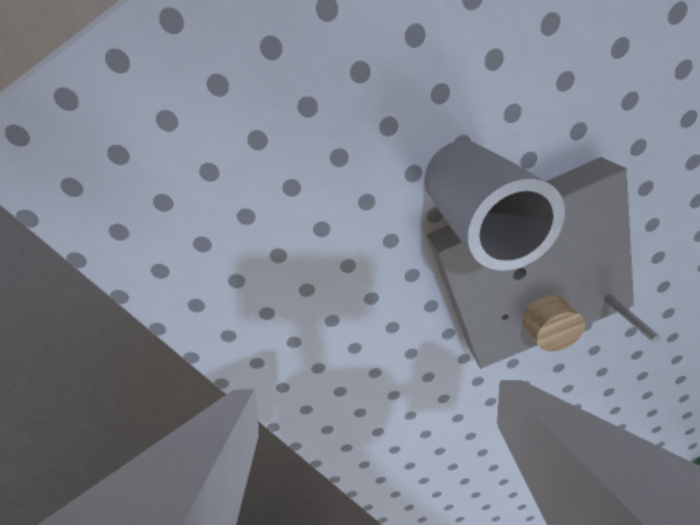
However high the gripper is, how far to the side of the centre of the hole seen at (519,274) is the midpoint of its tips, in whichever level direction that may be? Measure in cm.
8.7

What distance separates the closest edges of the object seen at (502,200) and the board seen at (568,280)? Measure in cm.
0.6

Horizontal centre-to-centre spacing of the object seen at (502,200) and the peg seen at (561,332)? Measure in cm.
9.2

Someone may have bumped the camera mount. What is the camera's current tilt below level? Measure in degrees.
58

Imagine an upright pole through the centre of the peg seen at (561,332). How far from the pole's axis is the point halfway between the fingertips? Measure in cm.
11.1

